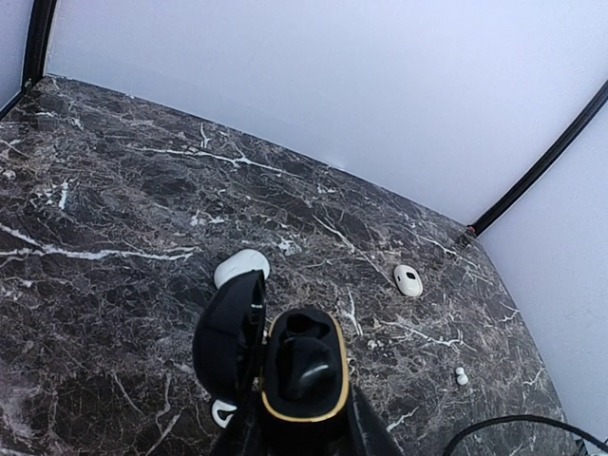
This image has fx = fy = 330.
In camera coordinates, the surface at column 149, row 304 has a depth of 25.9 cm.
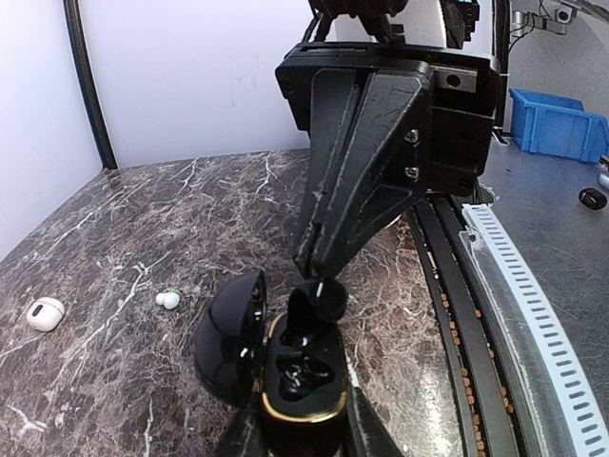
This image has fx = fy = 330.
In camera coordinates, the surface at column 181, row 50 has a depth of 65.4 cm.
